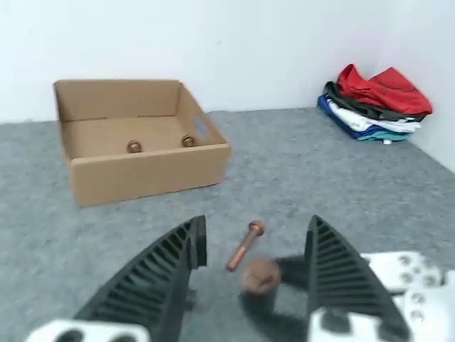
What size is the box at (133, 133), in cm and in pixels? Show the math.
Real size: about 20.6 cm
Endpoints: (63, 144), (212, 121)
Size in pixels = sqrt((212 - 63)^2 + (144 - 121)^2) = 151 px
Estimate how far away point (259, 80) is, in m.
0.639
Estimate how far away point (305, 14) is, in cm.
59.3
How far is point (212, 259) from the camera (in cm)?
35.4
